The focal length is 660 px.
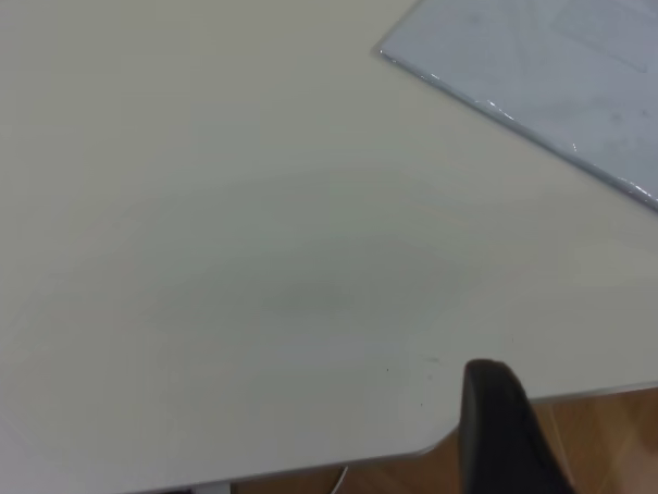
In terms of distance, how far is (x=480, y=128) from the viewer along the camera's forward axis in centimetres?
56.4

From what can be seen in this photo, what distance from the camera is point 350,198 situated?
537mm

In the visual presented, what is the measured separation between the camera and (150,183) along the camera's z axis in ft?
1.790

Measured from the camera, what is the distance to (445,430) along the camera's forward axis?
1.487 feet

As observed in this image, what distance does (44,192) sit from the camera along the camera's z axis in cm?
54.2

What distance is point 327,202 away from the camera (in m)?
0.535

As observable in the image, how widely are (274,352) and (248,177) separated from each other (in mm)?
151

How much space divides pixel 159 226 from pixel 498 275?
0.266 metres

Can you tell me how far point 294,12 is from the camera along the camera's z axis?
0.624 m

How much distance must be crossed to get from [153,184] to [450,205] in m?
0.241

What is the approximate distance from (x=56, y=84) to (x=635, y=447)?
1120 mm

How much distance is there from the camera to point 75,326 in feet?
1.610

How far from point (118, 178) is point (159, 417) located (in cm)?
20.1

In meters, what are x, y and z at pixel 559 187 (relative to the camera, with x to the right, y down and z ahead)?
(0.186, -0.048, 0.539)

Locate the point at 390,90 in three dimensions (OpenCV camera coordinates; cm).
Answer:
(5.4, -13.6, 58.3)

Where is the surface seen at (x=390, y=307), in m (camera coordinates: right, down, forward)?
(0.046, 0.045, 0.495)

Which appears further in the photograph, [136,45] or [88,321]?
[136,45]

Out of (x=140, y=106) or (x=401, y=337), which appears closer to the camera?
(x=401, y=337)

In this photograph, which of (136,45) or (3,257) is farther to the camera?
(136,45)

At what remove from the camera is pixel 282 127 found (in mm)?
568

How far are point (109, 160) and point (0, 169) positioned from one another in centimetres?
8.7
